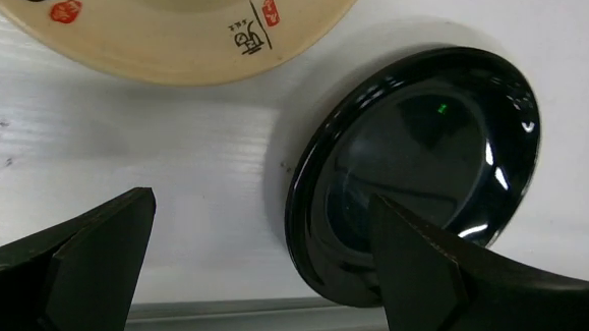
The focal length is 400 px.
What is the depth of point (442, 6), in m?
0.180
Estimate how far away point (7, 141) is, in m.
0.146
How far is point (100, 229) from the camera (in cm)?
10.7
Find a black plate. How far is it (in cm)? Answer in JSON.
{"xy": [437, 133], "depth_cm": 20.8}
